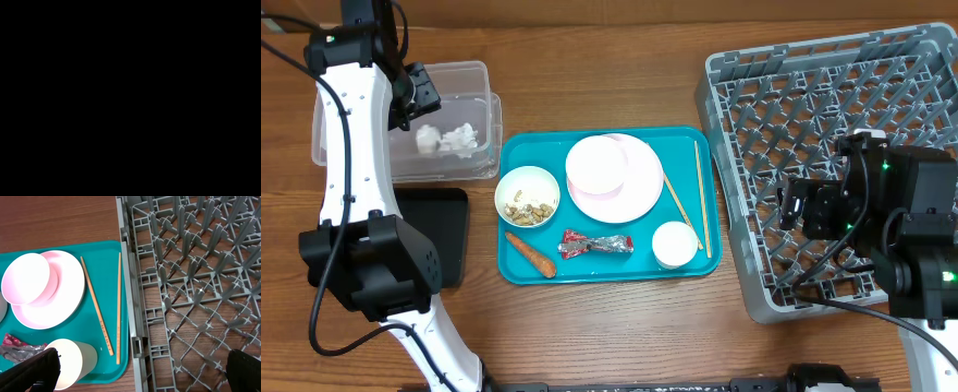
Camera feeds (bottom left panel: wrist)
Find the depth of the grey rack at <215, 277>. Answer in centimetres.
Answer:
33.7 cm.
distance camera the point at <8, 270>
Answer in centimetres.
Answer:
41.5 cm.
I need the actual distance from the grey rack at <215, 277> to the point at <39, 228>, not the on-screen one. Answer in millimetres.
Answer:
474 mm.
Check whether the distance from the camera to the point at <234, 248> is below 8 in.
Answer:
No.
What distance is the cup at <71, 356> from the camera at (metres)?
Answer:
0.283 m.
